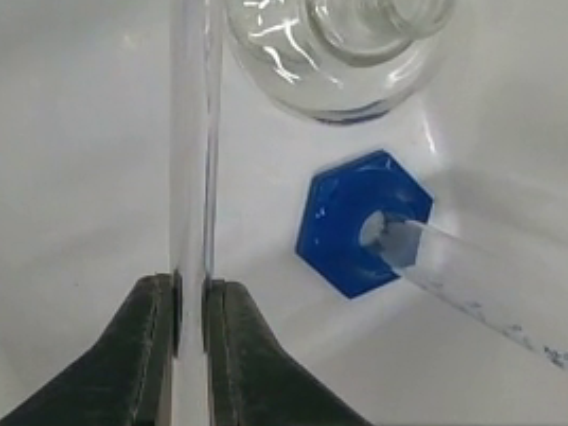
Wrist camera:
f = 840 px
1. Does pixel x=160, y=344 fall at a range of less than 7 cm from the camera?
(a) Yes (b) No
(b)
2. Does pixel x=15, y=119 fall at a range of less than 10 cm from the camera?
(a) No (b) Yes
(a)
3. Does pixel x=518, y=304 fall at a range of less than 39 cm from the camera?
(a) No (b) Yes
(b)
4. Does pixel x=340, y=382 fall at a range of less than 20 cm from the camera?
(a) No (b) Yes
(a)
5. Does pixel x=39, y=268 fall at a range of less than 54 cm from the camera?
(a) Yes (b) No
(a)
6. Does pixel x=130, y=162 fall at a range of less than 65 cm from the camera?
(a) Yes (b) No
(a)
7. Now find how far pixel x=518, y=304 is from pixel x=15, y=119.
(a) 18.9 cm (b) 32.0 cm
(a)
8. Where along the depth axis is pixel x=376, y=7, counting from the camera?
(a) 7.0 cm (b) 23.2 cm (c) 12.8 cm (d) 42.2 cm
(b)
